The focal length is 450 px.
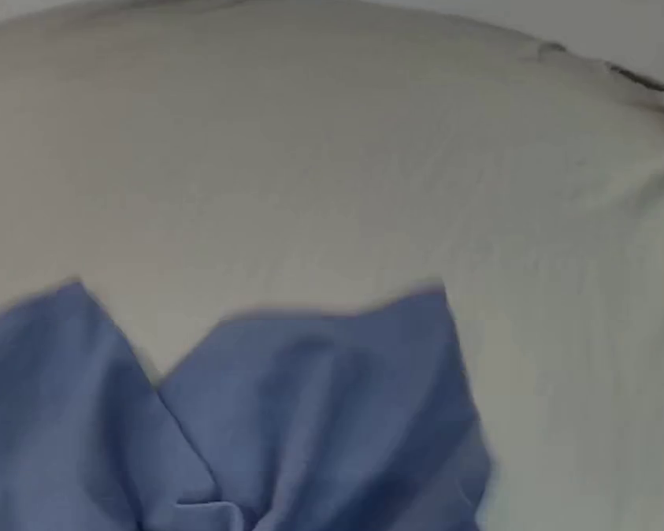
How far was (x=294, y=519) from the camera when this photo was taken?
106 millimetres

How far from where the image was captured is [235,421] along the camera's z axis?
0.427 feet

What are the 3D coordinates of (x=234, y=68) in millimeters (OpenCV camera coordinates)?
(-88, -198, 417)

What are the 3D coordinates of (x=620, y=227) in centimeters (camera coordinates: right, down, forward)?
(19.9, -3.6, 27.5)

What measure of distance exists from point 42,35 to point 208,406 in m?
0.873

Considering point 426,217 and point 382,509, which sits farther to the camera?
point 426,217

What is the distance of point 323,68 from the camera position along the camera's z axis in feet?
1.419

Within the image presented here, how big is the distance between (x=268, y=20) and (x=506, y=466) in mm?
684

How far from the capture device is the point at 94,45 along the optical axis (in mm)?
541

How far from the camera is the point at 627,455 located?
146 millimetres

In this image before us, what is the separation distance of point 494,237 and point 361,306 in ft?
0.319

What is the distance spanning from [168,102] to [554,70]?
58.1 cm

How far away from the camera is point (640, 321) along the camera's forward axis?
207 mm

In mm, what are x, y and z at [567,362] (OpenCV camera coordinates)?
(104, 36, 178)

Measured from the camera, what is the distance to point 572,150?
0.361m

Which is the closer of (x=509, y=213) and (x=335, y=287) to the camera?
(x=335, y=287)

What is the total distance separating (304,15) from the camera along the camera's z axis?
0.675 m

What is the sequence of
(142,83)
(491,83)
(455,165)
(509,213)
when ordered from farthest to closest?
(491,83)
(142,83)
(455,165)
(509,213)

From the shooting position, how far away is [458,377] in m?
0.162

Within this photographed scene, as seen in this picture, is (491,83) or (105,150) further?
(491,83)

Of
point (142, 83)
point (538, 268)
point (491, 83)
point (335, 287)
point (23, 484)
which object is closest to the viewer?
point (23, 484)

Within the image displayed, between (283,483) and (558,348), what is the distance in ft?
0.448

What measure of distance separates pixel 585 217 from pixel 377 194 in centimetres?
14.4
